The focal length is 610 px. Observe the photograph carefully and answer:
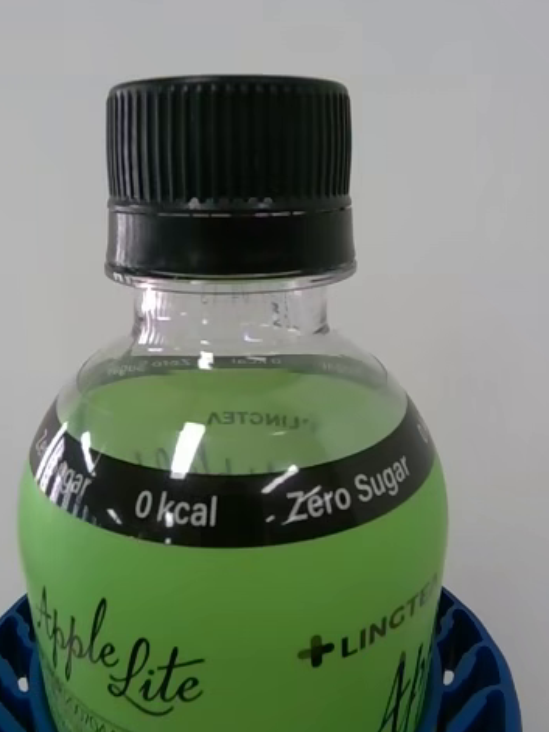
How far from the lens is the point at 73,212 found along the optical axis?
0.34 meters

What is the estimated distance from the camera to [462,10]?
287 mm

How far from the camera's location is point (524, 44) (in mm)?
283

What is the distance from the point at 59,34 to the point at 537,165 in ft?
0.86

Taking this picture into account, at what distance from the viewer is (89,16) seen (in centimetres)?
32.8

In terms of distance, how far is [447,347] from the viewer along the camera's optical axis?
1.074ft

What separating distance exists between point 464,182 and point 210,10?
157 mm

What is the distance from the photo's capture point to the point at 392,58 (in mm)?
300

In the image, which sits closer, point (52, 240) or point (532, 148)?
point (532, 148)

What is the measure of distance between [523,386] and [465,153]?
0.12 metres

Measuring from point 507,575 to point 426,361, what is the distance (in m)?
0.13

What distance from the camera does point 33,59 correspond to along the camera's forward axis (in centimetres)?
33.9

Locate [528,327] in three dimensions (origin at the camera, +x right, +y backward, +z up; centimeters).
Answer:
(12.6, -31.1, 1.9)

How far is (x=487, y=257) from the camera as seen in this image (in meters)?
0.31

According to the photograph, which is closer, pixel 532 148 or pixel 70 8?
pixel 532 148

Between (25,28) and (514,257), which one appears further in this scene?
(25,28)

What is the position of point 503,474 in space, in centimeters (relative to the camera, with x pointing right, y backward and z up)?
(12.1, -33.1, -5.8)

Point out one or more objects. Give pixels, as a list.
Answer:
- black cap (230,173)
